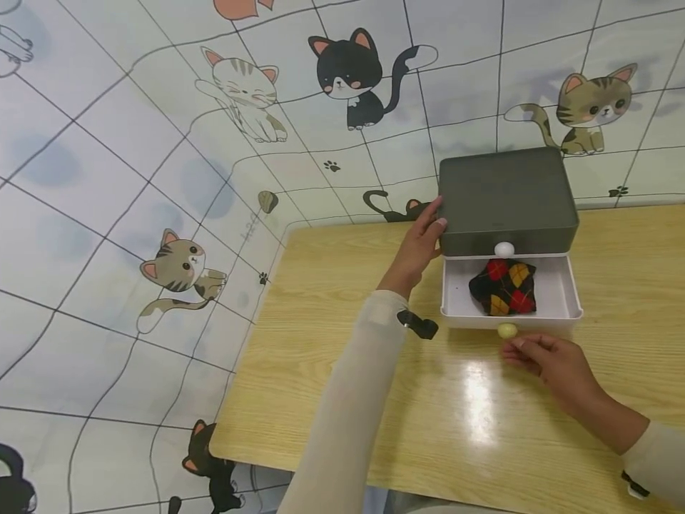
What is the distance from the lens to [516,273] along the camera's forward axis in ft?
1.716

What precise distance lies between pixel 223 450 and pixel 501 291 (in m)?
0.581

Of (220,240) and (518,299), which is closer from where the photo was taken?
(518,299)

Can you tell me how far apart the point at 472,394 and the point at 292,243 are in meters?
0.578

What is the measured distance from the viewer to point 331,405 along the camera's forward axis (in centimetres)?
41.2

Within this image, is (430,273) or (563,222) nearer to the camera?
(563,222)

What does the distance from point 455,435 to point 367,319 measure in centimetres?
26.0

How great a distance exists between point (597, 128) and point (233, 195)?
0.689 metres

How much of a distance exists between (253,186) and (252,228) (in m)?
0.108

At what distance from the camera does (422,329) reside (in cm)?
49.1

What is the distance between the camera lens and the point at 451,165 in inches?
23.69

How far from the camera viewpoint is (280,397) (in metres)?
0.655

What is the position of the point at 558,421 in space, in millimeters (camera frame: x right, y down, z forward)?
(329, 279, 489)

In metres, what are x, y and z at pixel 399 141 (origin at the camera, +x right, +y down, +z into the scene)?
(0.109, -0.243, 0.635)

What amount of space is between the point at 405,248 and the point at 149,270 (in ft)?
1.305

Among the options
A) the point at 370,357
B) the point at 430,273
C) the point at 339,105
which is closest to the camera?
the point at 370,357

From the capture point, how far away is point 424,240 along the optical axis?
1.647 feet

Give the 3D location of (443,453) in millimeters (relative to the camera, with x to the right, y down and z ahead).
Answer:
(155, 335, 507)

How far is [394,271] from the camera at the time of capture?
509 millimetres

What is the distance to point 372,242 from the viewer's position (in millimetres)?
820

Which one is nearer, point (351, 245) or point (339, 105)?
point (339, 105)

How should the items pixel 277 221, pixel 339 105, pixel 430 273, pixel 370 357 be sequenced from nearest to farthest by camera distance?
pixel 370 357, pixel 339 105, pixel 430 273, pixel 277 221

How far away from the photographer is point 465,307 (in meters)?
0.550
